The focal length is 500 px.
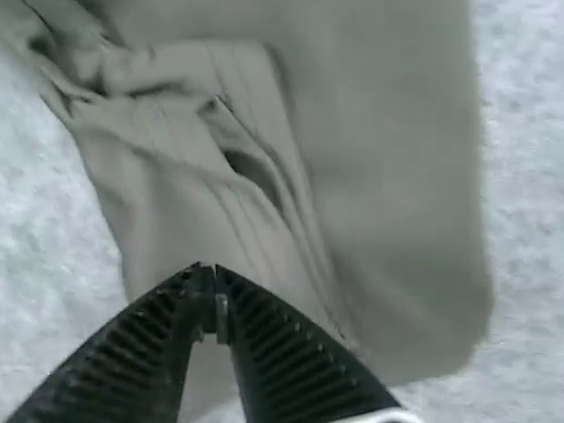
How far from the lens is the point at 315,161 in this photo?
181 millimetres

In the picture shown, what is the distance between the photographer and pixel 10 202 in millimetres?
186

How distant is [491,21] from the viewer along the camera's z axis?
0.162m

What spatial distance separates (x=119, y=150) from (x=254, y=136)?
0.046m

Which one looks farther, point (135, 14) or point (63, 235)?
point (63, 235)

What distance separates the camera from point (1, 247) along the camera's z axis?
0.195m

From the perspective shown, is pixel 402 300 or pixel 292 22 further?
pixel 402 300

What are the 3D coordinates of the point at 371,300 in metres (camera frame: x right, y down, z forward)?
(0.035, 0.036, 0.201)

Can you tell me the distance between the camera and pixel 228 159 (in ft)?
0.561

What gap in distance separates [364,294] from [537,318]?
79mm

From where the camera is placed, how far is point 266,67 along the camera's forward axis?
164 mm

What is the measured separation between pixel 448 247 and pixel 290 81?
0.296ft

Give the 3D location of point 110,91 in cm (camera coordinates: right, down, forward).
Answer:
(-5.7, -4.0, 16.2)

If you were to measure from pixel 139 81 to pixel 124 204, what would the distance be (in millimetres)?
44

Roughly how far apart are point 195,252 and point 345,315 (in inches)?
2.60

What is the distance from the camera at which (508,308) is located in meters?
0.216

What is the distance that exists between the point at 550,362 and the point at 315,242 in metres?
0.129

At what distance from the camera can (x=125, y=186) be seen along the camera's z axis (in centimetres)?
17.2

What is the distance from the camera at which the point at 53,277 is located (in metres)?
0.202

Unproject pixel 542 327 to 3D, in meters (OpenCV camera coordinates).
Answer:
(0.111, 0.050, 0.221)
